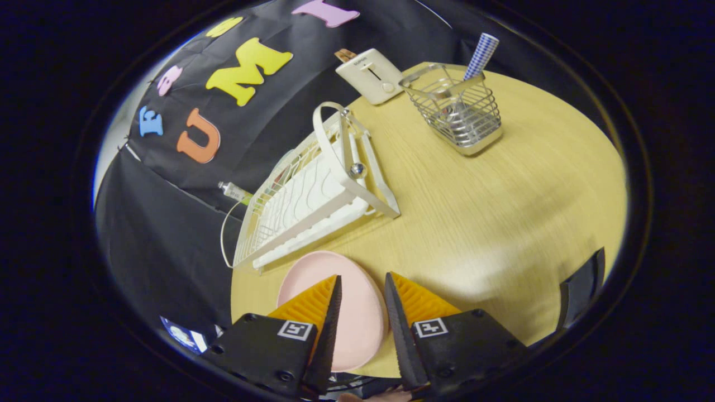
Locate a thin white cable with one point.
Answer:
(222, 240)

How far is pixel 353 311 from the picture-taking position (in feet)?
0.53

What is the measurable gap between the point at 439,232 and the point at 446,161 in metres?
0.10

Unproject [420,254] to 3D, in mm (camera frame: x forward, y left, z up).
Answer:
(157, -55, -53)

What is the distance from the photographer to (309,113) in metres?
0.64

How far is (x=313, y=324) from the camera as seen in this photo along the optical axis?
65mm

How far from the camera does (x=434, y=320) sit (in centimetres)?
6.4

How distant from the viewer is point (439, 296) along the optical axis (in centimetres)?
12.3

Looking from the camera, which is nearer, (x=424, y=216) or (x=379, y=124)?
(x=424, y=216)

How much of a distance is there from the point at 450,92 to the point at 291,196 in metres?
0.42

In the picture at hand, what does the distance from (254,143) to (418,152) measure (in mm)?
780

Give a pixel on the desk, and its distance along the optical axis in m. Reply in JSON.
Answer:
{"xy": [503, 223], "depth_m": 0.118}

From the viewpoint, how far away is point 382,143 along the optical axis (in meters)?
0.30

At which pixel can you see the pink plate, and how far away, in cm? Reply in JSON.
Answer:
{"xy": [357, 313], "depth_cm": 15.8}

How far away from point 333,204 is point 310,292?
0.290ft

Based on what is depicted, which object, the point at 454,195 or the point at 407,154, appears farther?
the point at 407,154

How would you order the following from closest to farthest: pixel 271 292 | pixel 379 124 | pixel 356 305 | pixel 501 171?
pixel 501 171, pixel 356 305, pixel 271 292, pixel 379 124

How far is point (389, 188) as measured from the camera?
0.23 metres

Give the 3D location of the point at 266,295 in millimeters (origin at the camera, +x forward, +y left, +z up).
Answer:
(306, 212, -225)

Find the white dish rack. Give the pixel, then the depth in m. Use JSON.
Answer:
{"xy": [313, 195], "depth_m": 0.360}

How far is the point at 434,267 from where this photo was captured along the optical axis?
0.465 ft
